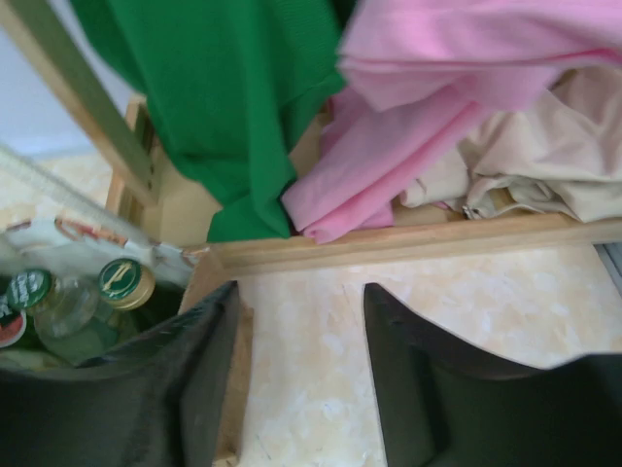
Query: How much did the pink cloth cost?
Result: Can't tell from the photo.
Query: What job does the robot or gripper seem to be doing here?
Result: It seems to be handling or sorting pieces of cloth in a shallow tray.
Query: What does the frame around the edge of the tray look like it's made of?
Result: It looks like it's made of light-coloured wood.
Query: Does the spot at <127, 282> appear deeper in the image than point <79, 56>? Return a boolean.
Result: False
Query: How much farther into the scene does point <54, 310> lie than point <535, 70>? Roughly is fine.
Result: About 5 inches.
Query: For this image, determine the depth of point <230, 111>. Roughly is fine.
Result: About 12 inches.
